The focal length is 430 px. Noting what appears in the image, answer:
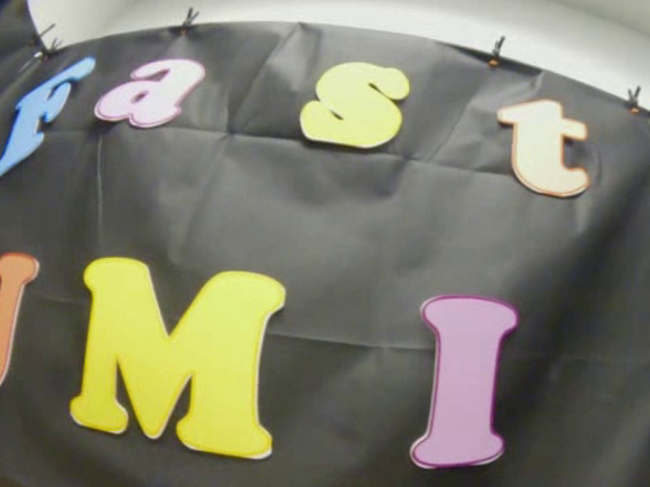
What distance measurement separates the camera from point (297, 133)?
757 millimetres

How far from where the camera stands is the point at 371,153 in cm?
75.1

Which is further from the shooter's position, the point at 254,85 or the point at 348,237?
the point at 254,85

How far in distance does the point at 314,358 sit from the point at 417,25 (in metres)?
0.922

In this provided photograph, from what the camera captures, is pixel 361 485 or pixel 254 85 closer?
pixel 361 485

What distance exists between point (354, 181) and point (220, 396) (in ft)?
1.453

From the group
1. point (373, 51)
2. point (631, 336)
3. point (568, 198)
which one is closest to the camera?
point (631, 336)

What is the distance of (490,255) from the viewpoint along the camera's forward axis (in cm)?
65.3

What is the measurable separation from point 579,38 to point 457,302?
150.2cm

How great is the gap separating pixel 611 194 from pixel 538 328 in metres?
0.376

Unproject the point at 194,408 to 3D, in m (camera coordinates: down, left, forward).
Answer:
(0.242, 0.203, 0.536)

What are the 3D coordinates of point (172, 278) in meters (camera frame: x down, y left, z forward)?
(0.045, 0.240, 0.617)

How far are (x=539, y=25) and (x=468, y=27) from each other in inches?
23.35

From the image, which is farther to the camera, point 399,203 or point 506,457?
point 399,203

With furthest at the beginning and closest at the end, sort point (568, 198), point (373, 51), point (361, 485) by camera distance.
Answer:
point (373, 51) → point (568, 198) → point (361, 485)

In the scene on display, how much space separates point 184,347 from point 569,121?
35.02 inches

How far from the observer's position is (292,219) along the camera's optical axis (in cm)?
67.6

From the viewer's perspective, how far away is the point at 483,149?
76.3cm

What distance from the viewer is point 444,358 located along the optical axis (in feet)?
1.888

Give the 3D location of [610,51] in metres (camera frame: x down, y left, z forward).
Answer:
(-1.017, -1.037, 1.293)

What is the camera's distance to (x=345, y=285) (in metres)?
0.624

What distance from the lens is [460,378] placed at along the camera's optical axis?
56.5 centimetres

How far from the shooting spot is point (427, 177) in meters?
0.735
